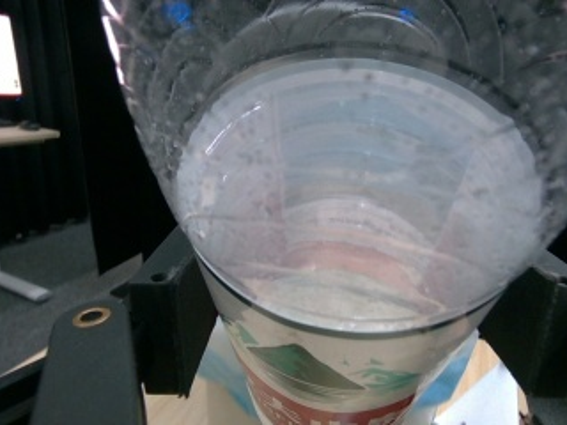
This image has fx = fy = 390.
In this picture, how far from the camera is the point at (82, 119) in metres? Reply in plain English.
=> About 1.48 m from the camera.
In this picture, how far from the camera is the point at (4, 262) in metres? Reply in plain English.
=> About 2.08 m from the camera.
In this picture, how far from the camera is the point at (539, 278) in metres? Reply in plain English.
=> About 0.07 m from the camera.
